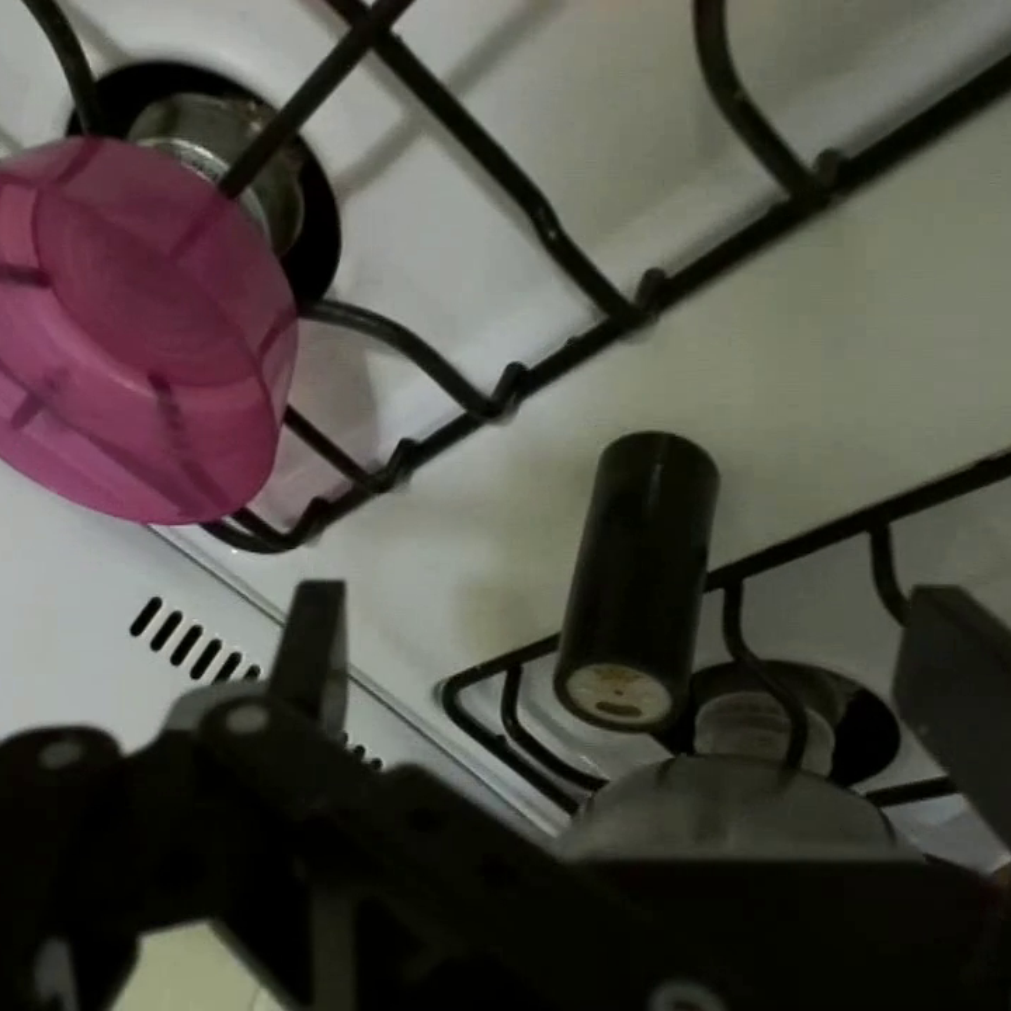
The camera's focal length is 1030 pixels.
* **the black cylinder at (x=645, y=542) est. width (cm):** 3.8
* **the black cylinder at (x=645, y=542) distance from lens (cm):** 30.9
